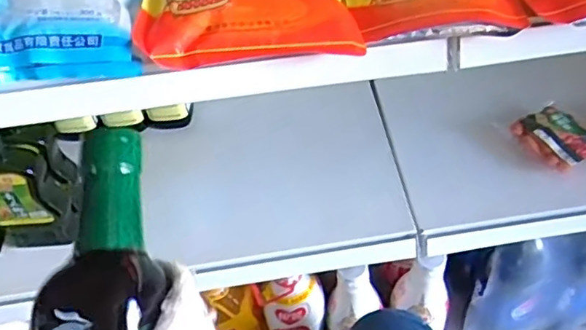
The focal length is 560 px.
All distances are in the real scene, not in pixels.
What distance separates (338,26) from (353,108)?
1.371 ft

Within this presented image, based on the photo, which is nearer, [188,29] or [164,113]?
[188,29]

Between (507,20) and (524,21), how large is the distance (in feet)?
0.04

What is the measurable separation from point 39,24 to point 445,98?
0.67 m

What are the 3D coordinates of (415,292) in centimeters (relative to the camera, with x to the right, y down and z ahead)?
(18.0, 18.6, 82.9)

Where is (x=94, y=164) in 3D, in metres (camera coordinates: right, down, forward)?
(-0.109, -0.001, 0.321)

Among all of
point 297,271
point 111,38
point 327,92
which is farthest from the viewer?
point 327,92

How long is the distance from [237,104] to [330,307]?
342mm

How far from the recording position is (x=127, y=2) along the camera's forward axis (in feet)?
1.57

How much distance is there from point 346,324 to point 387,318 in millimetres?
180

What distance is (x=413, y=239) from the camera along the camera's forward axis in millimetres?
715

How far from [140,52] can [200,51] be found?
1.76 inches

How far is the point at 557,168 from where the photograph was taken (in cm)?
74.4

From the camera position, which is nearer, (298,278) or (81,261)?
(81,261)

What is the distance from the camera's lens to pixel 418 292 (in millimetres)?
825

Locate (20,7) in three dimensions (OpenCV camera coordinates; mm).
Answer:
(-210, -122, 444)

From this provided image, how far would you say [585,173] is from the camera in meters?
0.74

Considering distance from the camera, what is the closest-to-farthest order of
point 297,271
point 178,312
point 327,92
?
point 178,312 < point 297,271 < point 327,92

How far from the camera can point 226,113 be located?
0.90 metres

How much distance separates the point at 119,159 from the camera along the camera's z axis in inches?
12.78

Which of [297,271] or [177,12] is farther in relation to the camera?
[297,271]

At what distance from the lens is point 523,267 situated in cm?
82.5

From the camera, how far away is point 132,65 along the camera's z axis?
1.444ft
